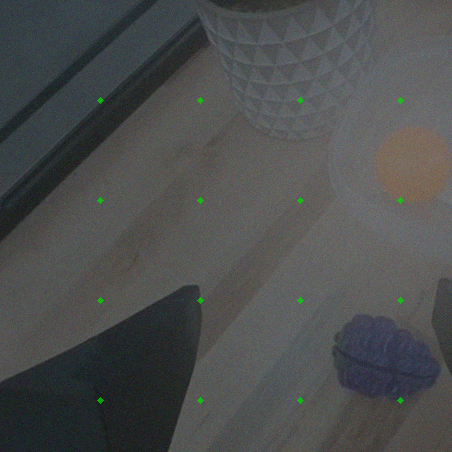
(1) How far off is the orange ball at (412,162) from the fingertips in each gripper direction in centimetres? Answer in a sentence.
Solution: To bring the fingertips to the orange ball at (412,162), the gripper must move 8.2 cm to the right, 0.4 cm up and 17.9 cm forward.
